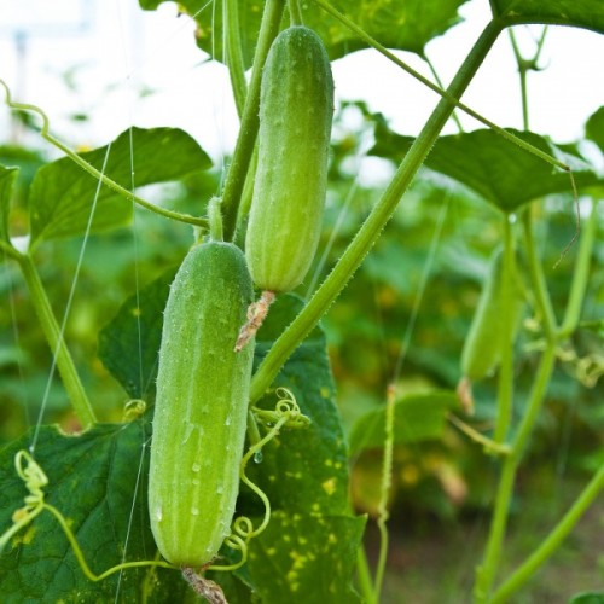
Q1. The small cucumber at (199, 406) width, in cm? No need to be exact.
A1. 3 centimeters.

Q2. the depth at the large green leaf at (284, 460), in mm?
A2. 671 millimeters.

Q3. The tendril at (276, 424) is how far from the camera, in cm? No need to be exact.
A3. 60 centimeters.

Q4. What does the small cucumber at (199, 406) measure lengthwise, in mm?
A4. 117 millimeters.

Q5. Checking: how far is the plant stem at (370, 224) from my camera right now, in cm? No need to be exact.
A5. 58 centimeters.

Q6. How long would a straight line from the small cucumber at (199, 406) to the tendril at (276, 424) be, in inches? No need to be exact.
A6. 3 inches.

